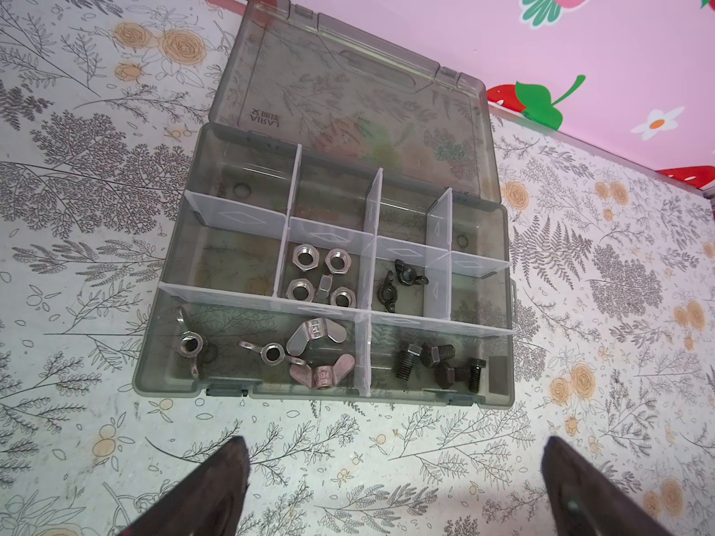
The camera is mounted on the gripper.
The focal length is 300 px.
### how far from the organizer box lid at <352, 92> are the gripper tips right now
Use m.
0.373 m

